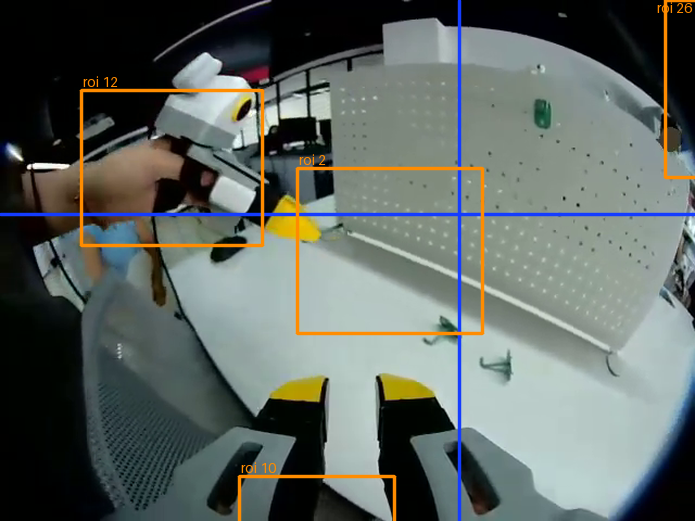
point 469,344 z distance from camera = 277 millimeters
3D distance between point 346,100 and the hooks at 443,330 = 447 millimeters
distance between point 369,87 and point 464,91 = 174 millimeters
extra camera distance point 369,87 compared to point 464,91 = 90 millimeters
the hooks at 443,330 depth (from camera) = 301 millimeters
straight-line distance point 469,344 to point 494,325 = 64 millimeters
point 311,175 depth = 2179 millimeters
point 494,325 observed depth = 299 millimeters
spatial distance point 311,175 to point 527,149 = 2211 millimeters
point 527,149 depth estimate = 217 millimeters
